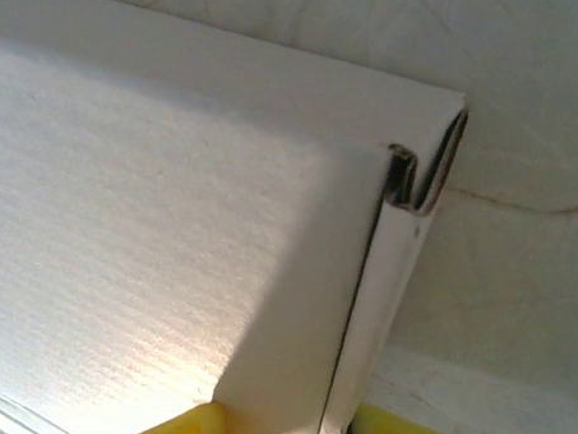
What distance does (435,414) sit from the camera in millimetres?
106

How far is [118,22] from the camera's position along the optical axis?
81 mm

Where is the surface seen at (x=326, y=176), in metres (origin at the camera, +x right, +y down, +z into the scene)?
(0.005, -0.005, 0.063)

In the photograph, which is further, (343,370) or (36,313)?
(36,313)

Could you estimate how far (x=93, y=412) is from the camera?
0.407ft

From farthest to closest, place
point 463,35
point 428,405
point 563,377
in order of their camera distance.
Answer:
1. point 428,405
2. point 563,377
3. point 463,35

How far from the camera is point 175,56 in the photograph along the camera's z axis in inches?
2.91

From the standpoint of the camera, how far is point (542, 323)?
0.082 m

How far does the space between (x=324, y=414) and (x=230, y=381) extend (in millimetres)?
18

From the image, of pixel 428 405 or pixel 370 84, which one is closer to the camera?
pixel 370 84

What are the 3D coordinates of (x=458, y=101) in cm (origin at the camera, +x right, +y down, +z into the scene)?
(2.2, -1.5, 6.8)

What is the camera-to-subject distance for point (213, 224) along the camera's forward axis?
7.5 centimetres

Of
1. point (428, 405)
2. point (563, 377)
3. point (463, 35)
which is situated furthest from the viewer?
point (428, 405)

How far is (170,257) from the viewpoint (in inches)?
3.22

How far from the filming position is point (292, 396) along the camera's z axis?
85 mm

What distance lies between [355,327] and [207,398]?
4.0cm

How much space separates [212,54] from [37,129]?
0.031 meters

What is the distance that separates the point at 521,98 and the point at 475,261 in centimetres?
2.7

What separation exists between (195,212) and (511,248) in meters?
0.049

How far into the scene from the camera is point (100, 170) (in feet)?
0.259

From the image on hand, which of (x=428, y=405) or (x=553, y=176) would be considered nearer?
(x=553, y=176)

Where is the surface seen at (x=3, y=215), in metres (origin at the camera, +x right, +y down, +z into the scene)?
(-0.056, 0.000, 0.096)
